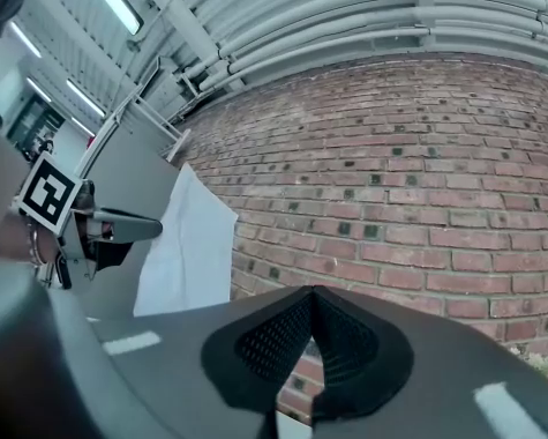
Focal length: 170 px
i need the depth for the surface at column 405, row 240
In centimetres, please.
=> 37.0 centimetres.
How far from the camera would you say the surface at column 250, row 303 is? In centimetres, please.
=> 9.0 centimetres.
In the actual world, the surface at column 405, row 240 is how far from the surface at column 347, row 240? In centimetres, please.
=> 15.9 centimetres.
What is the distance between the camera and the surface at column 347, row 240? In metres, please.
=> 0.463 metres.
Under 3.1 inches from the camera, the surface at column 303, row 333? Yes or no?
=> No.
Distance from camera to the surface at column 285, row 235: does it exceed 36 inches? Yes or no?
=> No.
